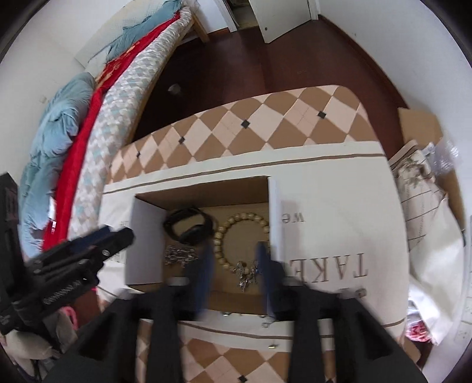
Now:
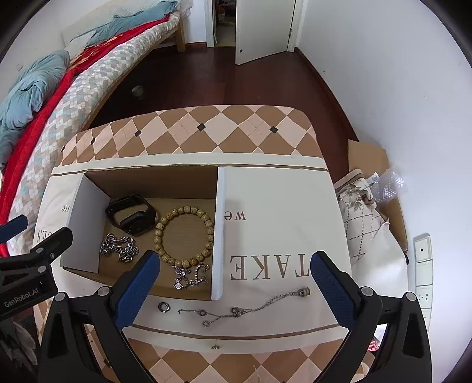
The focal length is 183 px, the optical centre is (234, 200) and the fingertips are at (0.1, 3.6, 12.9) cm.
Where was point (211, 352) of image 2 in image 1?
[268, 350]
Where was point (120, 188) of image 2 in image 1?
[174, 203]
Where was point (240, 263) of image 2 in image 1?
[300, 266]
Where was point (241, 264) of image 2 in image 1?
[300, 268]
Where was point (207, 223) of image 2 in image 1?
[265, 228]
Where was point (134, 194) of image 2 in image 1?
[189, 207]
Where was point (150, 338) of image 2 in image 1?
[213, 338]
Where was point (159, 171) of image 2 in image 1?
[208, 186]
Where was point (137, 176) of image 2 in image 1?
[187, 192]
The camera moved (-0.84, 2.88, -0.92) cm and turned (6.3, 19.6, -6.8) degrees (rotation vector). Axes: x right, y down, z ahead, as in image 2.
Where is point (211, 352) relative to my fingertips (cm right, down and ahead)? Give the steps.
Same point in image 1: (268, 350)
Lens distortion: too large to triangulate
Estimated depth ~ 15.6 cm
Right of the camera ~ -2.7 cm
Down from the camera ~ 17.9 cm
Offset = (right, down, depth) - fingertips = (-2.7, 17.9, 15.6) - (0.1, 3.6, 12.9) = (-2.8, 14.3, 2.7) cm
Between the fingers? no
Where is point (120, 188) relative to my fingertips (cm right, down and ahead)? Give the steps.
Same point in image 1: (174, 203)
Lens distortion: too large to triangulate
Estimated depth ~ 20.4 cm
Right of the camera ~ -14.8 cm
Down from the camera ~ -1.5 cm
Offset = (right, down, depth) - fingertips = (-14.8, -1.5, 20.4) - (0.1, 3.6, 12.9) = (-14.9, -5.1, 7.5) cm
Between the fingers? no
